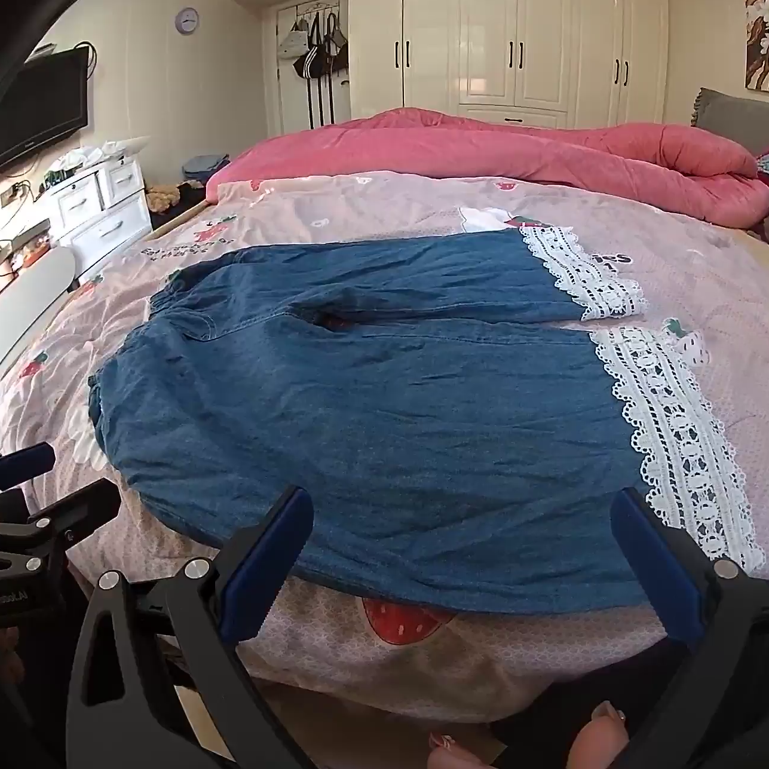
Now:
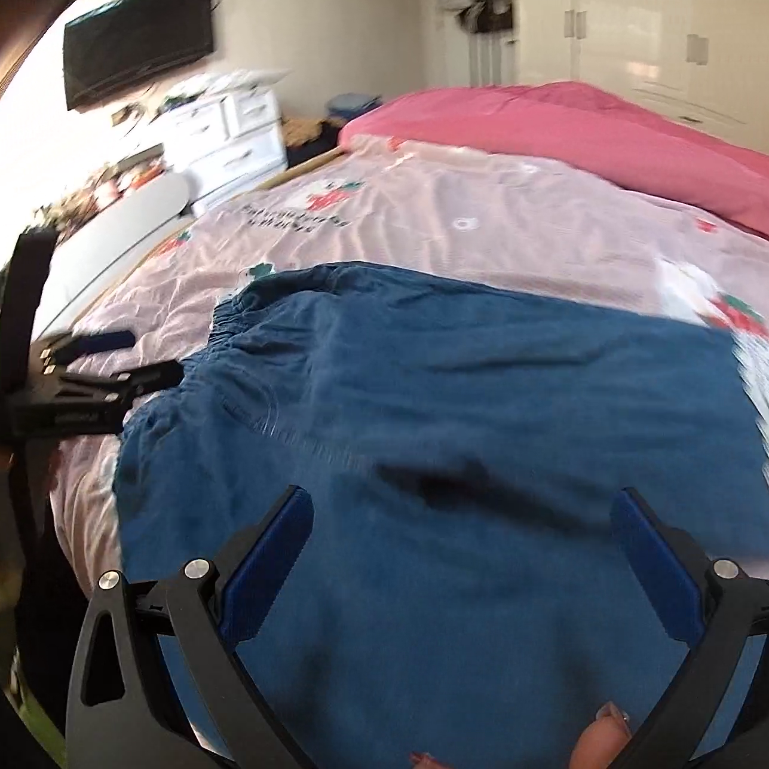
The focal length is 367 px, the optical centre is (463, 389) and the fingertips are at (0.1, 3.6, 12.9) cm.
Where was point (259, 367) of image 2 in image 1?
[197, 311]
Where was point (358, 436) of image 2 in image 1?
[276, 304]
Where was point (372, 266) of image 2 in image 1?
[263, 247]
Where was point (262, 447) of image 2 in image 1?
[210, 344]
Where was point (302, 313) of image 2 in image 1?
[221, 278]
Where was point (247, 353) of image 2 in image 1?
[186, 308]
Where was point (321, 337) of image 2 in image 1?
[237, 285]
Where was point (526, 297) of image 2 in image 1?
[369, 242]
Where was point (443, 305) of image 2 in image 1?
[314, 258]
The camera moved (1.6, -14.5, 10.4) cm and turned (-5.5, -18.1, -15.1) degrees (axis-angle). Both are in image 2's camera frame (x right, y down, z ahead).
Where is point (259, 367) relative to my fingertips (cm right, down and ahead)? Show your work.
In image 1: (197, 311)
Lens distortion: too large to triangulate
Estimated depth ~ 23.6 cm
Right of the camera ~ -14.8 cm
Down from the camera ~ -1.6 cm
Offset = (right, down, depth) - fingertips = (-14.8, -1.6, 23.6) - (0.1, 3.6, 12.9) = (-14.9, -5.2, 10.7) cm
Between the fingers? no
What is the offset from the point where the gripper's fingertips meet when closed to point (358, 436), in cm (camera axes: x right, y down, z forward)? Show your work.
In image 1: (276, 304)
Lens distortion: too large to triangulate
Estimated depth ~ 18.1 cm
Right of the camera = (x - centre x) * depth / focal length = (358 - 463) * 18.1 / 367 = -5.2 cm
Down from the camera = (y - centre y) * depth / focal length = (436 - 389) * 18.1 / 367 = 2.3 cm
Offset = (right, down, depth) - fingertips = (-5.2, 2.3, 18.1) - (0.1, 3.6, 12.9) = (-5.3, -1.3, 5.2) cm
Between the fingers? no
